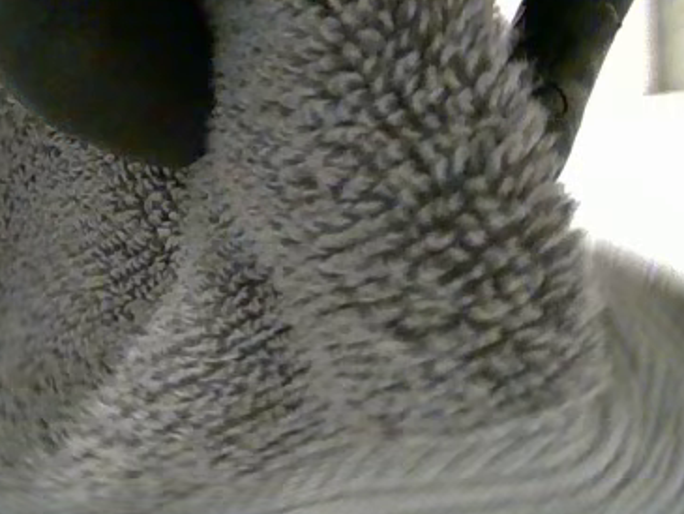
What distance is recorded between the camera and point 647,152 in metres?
0.533

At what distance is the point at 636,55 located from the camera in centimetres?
76.8

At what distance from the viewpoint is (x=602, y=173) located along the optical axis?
497mm

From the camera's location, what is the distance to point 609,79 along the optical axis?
2.506 ft

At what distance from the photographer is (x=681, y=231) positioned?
1.189 feet

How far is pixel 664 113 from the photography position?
2.196 feet
